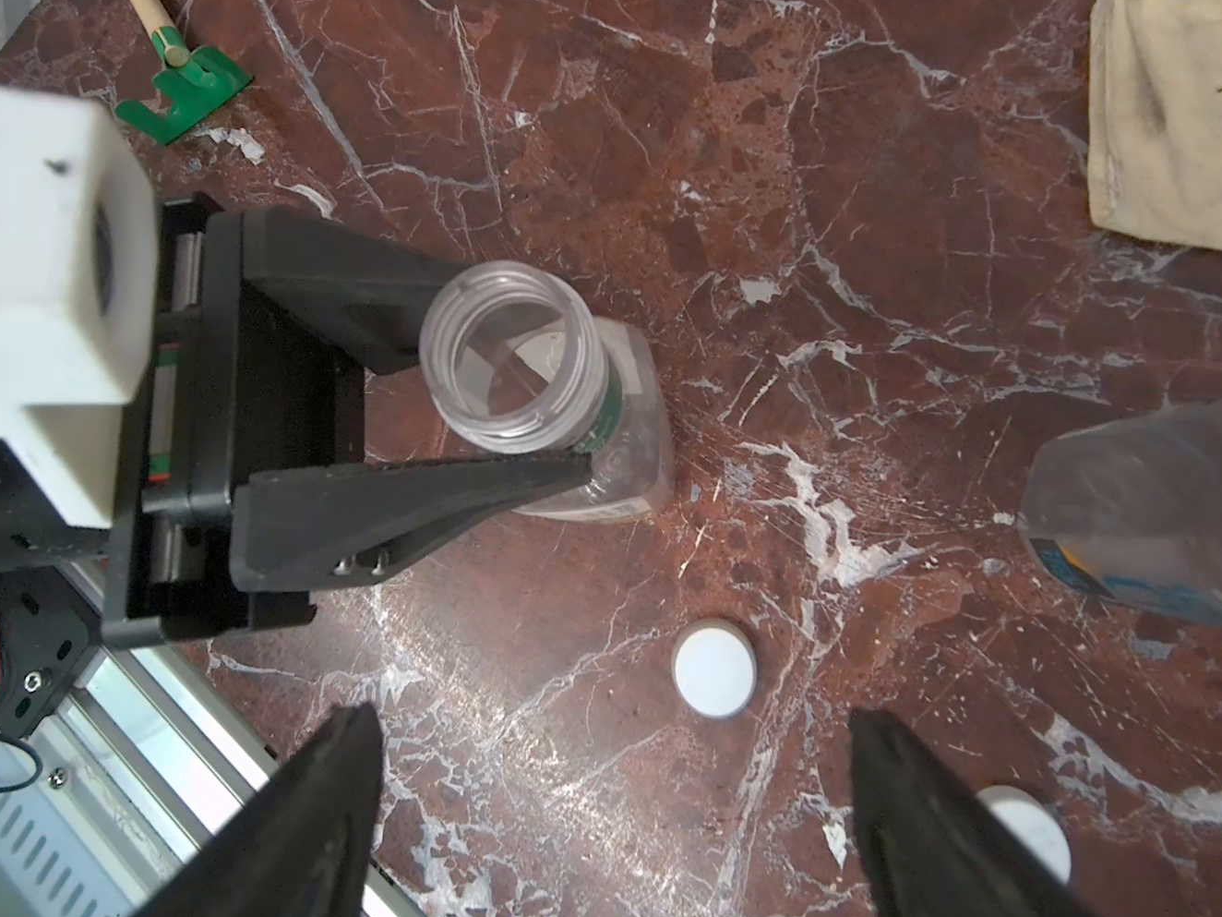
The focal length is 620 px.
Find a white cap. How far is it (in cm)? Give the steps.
Position in the image: (712, 657)
Edges: (673, 669), (755, 669)
Apparent span = 755 − 673 = 82 px
Real span ≈ 3.9 cm
Depth = focal length × real span / apparent span = 620 × 3.9 / 82 = 29.5 cm
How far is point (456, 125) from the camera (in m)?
0.386
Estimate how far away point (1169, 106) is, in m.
0.318
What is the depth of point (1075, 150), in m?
0.327
